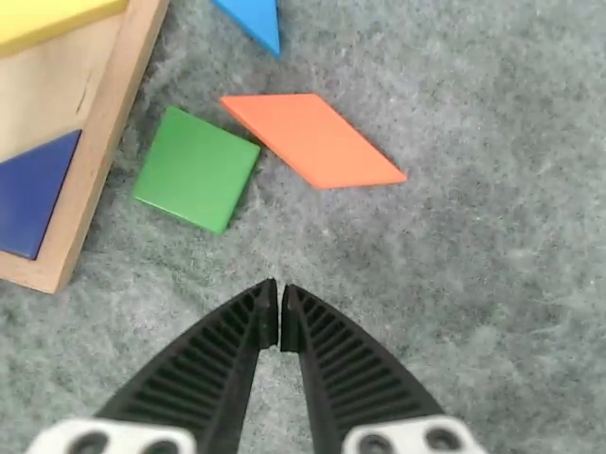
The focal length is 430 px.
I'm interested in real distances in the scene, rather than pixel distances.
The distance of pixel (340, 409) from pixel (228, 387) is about 0.9 in.
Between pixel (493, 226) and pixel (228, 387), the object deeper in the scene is pixel (493, 226).
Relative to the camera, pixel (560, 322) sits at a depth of 7.3 in.
